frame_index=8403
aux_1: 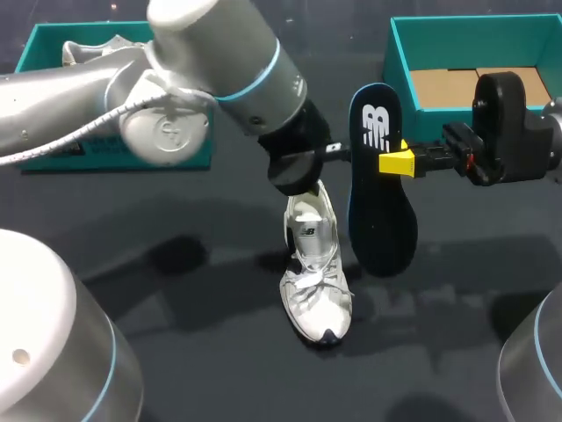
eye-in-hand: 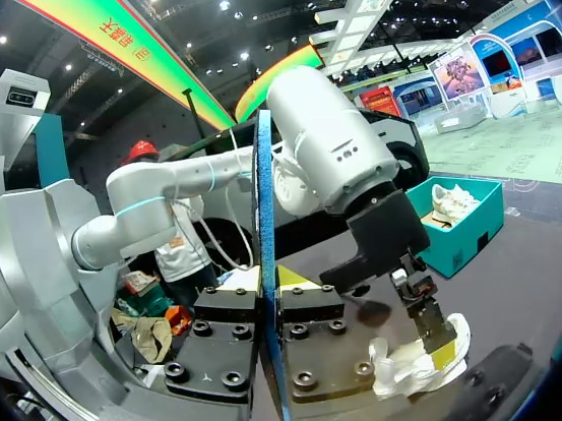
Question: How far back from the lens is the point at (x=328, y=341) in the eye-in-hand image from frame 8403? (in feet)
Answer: ~0.2 ft

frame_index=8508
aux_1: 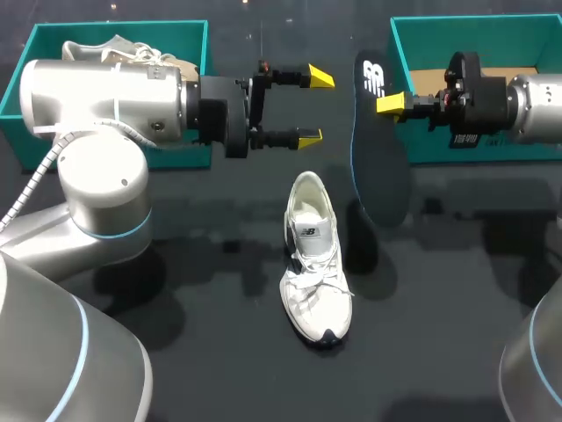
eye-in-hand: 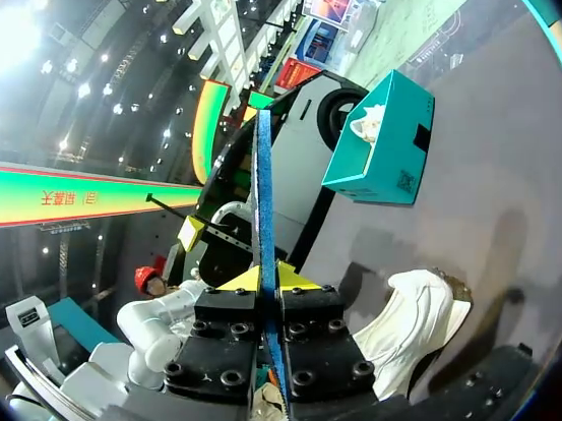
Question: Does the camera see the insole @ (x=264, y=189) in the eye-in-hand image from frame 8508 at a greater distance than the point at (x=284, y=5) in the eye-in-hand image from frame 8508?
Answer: no

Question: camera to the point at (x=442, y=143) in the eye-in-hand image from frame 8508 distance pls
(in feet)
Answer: ~1.2 ft

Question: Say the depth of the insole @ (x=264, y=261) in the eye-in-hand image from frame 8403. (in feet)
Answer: ~0.3 ft

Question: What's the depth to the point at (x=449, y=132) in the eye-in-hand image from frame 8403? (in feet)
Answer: ~15.4 ft

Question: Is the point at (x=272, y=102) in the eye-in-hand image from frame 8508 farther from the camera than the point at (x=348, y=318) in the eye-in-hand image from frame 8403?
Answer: yes

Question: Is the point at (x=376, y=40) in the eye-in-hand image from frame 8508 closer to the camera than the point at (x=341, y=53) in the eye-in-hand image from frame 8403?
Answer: yes

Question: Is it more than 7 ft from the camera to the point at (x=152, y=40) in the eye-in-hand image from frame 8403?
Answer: yes

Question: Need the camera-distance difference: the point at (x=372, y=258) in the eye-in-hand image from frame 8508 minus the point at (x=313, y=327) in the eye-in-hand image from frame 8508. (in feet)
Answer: ~1.4 ft

